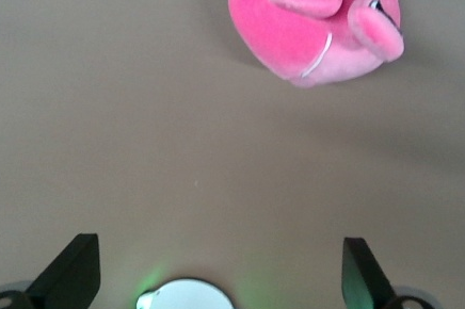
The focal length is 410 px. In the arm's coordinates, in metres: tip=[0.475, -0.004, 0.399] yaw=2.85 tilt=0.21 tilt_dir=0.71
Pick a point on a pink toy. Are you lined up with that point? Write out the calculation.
Pink toy: pixel (316, 12)
Going straight down, the gripper lands at: (273, 76)
Error right in the picture: about 0.044 m
Error up in the picture: about 0.089 m
Picture right, in the arm's axes = (cos(yaw), sin(yaw)) = (cos(2.85), sin(2.85)) = (-0.958, 0.287)
Picture up, in the arm's axes = (-sin(yaw), cos(yaw)) = (-0.287, -0.958)
Move = error right * picture right + error up * picture up = 0.044 * (-0.958, 0.287) + 0.089 * (-0.287, -0.958) = (-0.068, -0.073) m
Goal = tip + move = (0.475, -0.004) + (-0.068, -0.073) = (0.407, -0.077) m
Length of the move = sqrt((-0.068)^2 + (-0.073)^2) = 0.100 m
Lined up (within 0.02 m)? 0.100 >= 0.02, so no
